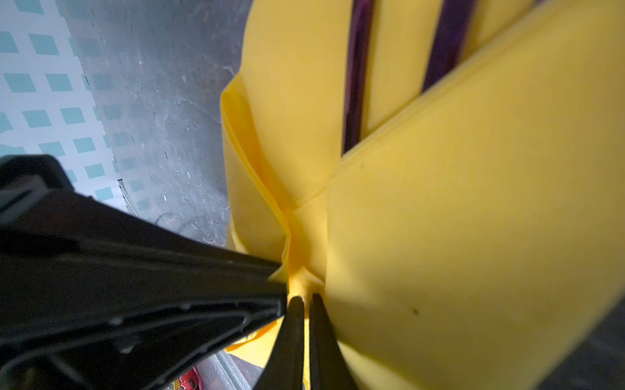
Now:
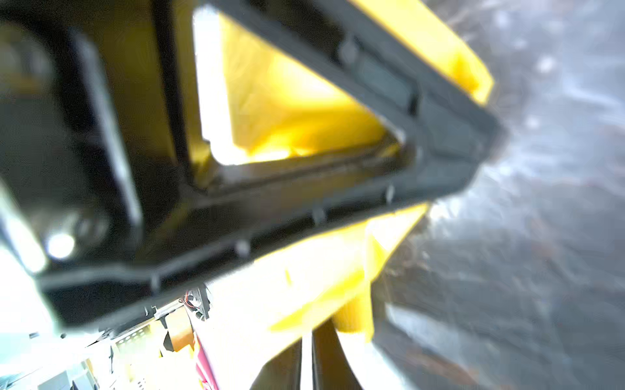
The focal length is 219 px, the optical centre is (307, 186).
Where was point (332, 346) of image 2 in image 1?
moved
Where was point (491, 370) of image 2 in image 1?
out of view
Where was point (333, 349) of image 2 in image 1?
moved
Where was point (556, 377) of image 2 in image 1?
out of view
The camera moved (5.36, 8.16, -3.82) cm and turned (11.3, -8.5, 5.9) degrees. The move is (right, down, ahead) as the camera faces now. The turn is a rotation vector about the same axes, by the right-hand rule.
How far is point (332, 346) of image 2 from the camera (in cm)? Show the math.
Match in image 1: it moved, so can't triangulate
Estimated depth ≈ 6.6 cm
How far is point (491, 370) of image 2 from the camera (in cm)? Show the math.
Match in image 1: out of view, so can't triangulate
Estimated depth ≈ 5.6 cm
